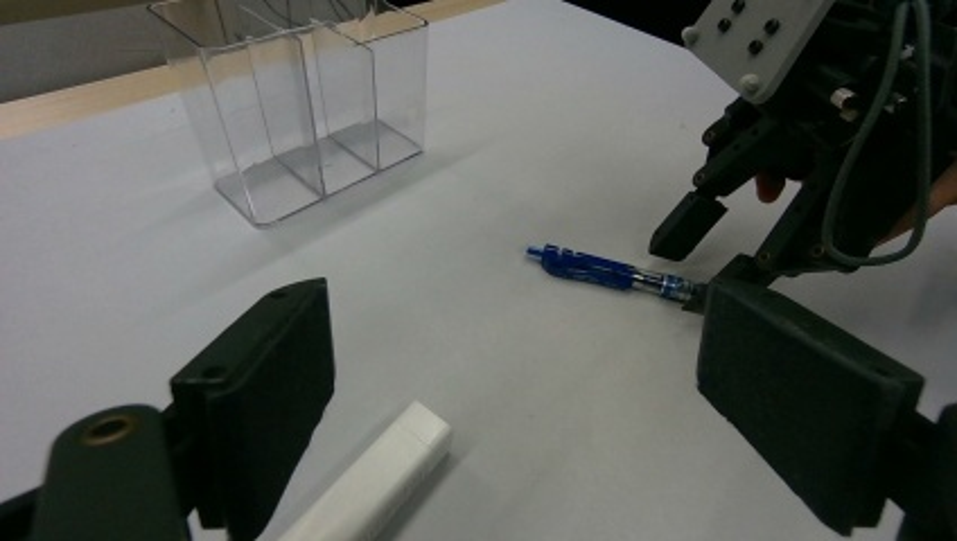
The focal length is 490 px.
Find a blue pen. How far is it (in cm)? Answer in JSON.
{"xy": [567, 264], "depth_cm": 26.6}
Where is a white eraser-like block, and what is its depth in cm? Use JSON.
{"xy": [353, 510], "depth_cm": 15.9}
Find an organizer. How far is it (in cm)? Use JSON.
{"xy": [301, 71], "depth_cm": 23.5}
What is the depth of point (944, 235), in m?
0.330
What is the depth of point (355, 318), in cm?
23.8
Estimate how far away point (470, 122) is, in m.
0.376
